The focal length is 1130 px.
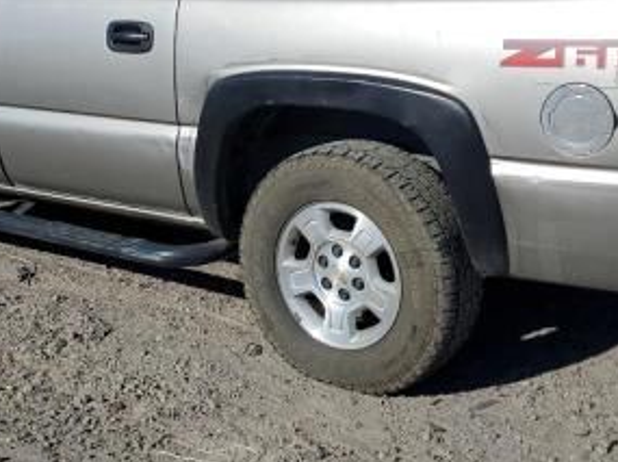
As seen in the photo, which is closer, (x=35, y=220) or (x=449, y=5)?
(x=449, y=5)

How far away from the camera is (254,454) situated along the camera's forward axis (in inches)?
133

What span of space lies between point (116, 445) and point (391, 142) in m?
1.30

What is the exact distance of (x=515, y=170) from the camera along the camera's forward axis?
129 inches

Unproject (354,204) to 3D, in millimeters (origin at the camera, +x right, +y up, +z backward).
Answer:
(144, 84, -3582)

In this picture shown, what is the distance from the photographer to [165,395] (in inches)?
149

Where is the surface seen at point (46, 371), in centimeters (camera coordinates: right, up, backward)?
(-92, -49, -397)

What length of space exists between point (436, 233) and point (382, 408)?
2.05 ft

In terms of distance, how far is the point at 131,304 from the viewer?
4.65 m

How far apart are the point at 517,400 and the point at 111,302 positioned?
177 cm

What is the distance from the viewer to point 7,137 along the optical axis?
14.8 feet

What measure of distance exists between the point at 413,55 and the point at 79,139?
4.95 ft

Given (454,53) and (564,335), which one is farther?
(564,335)

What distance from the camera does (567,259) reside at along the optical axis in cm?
331

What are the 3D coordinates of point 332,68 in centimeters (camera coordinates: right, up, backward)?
(8, 51, -352)

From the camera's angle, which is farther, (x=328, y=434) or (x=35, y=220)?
(x=35, y=220)

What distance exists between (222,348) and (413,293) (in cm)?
95

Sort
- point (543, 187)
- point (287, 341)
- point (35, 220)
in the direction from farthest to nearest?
point (35, 220) → point (287, 341) → point (543, 187)

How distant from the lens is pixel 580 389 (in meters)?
3.84

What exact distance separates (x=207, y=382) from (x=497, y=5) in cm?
162

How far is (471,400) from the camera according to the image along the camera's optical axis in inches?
148

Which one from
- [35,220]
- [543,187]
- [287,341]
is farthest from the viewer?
[35,220]

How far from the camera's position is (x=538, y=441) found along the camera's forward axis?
3.47 meters
